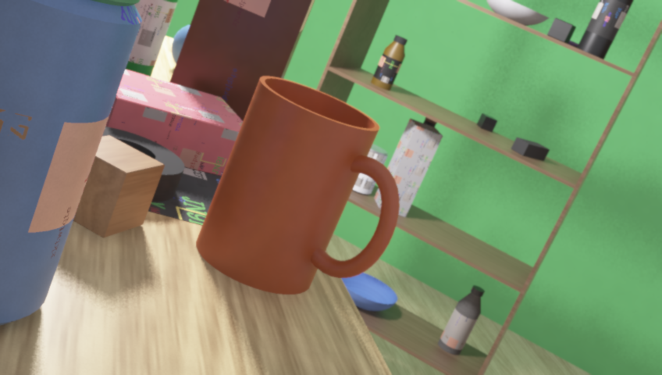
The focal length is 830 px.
(1) closest to cam between the box at x=177, y=120 and the mug at x=293, y=191?
Solution: Going with the mug.
(2) Could you check if the block at x=118, y=188 is closer to the camera than 27 in?
Solution: yep
(3) How far away does the spot at x=98, y=45 sit from the point where this was shot? Answer in inches.
Solution: 11.6 in.
(4) Tell me which of the spot at x=347, y=326 and the spot at x=220, y=15 sits nearer to the lens.
Solution: Looks like the spot at x=347, y=326.
(5) Is the spot at x=187, y=13 more remote from the camera than the spot at x=619, y=344?
Solution: yep
(6) Quick check: how far is the mug at x=293, y=191 from the box at x=177, y=120? Answer in inches.
Solution: 6.8 in
(7) Is the spot at x=230, y=84 further away from the camera than the spot at x=651, y=140?
Solution: nope
(8) Give the 3D distance separating the spot at x=98, y=45 and the block at x=118, y=188. Answer in inches.
Solution: Somewhere around 6.0 in.
